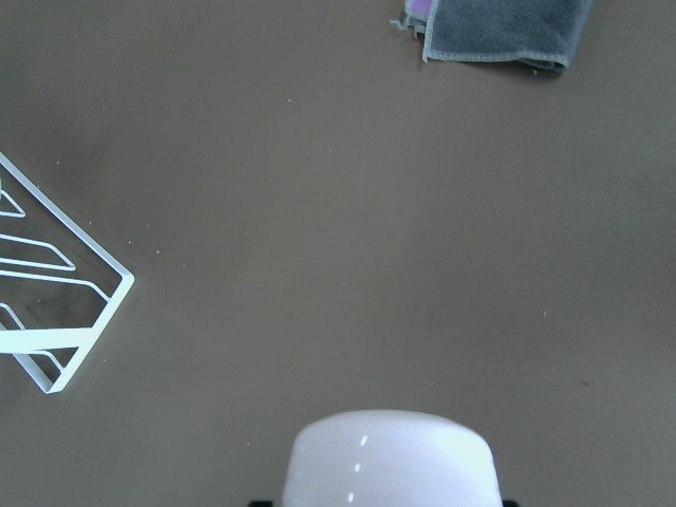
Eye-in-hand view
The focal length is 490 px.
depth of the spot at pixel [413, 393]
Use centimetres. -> It's roughly 35.4 cm from the lens.
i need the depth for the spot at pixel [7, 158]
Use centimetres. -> Maybe 50.0 cm.
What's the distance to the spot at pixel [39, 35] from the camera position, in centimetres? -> Roughly 50.7 cm.
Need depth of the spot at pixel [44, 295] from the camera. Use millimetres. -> About 465 mm.
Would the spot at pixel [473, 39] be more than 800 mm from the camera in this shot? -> No.
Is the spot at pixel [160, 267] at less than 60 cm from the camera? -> Yes.
